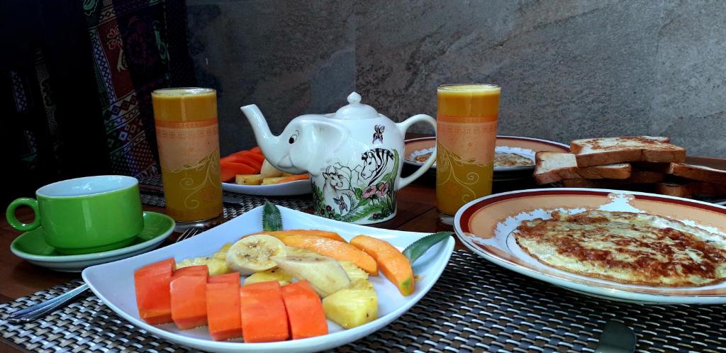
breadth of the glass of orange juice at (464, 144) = 6 centimetres
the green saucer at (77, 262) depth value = 60 centimetres
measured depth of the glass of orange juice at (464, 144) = 71 centimetres
